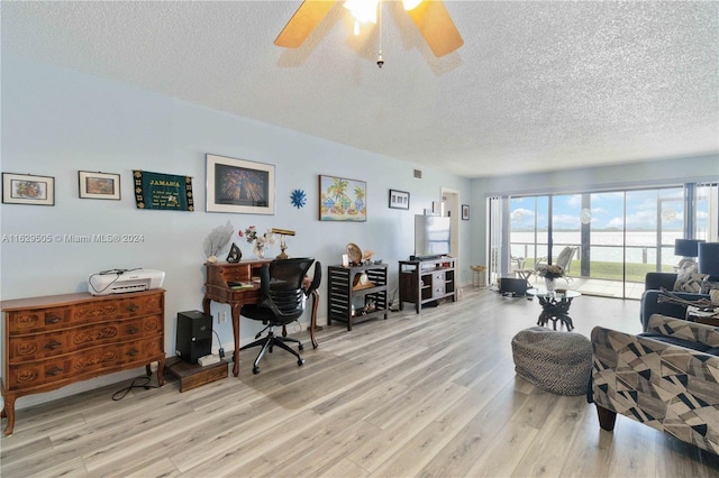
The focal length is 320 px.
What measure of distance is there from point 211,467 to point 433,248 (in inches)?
175

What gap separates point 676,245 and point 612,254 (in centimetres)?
230

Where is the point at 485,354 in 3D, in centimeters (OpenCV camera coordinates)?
(127, 116, 327)

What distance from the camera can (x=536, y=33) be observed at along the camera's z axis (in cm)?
193

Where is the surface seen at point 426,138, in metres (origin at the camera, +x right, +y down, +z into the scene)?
(0.86, -1.29, 4.17)

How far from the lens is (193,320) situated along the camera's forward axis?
2680mm

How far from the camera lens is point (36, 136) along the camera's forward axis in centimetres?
230

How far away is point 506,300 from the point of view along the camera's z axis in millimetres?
5844

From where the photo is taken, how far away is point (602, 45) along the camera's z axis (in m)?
2.05

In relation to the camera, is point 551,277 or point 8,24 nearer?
point 8,24

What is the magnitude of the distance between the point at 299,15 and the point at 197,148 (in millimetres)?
2160

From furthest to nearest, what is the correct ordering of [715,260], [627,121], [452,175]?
[452,175]
[627,121]
[715,260]

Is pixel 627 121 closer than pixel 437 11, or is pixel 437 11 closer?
pixel 437 11

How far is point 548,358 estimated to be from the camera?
2.49m

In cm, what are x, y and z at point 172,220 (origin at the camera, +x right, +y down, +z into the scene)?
(-169, -17, 294)

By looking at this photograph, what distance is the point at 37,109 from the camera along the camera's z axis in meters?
2.31

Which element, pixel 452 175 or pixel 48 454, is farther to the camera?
pixel 452 175

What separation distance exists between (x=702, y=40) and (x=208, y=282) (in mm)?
4065

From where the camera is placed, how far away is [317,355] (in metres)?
3.24

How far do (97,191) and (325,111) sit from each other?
6.73 feet

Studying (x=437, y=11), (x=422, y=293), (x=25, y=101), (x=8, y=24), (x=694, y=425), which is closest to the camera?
(x=437, y=11)

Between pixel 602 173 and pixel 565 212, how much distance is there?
1145 mm

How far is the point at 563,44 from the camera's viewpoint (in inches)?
80.4
